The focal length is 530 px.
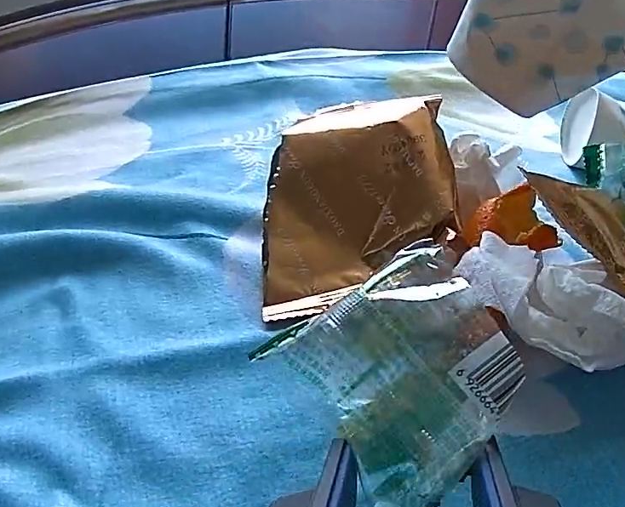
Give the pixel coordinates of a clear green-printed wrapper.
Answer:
[404, 384]

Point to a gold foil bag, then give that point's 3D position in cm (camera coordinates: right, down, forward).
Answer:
[358, 205], at (1.7, -1.8, 19.6)

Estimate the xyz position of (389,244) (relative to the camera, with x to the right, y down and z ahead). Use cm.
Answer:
(2.7, -0.3, 18.5)

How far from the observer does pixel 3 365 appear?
15.8 centimetres

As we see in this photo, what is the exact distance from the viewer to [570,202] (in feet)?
0.63

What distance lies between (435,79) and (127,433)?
1.066 ft

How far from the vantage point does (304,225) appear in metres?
0.20

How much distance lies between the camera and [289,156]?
211 millimetres

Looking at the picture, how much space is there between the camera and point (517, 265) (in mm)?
152

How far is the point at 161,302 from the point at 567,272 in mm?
141

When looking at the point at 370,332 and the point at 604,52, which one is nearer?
the point at 370,332

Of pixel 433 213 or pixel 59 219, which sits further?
pixel 59 219

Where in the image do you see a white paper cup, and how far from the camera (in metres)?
[553,14], 0.174 metres

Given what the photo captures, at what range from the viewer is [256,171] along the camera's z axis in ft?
0.85

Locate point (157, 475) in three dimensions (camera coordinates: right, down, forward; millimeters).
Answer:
(-45, 59, 132)

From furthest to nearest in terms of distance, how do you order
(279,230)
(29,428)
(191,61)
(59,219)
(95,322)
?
(191,61) → (59,219) → (279,230) → (95,322) → (29,428)

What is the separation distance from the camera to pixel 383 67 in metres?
0.38

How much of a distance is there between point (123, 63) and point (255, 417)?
518 mm

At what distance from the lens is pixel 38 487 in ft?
0.40

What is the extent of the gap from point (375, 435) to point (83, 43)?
1.799 ft
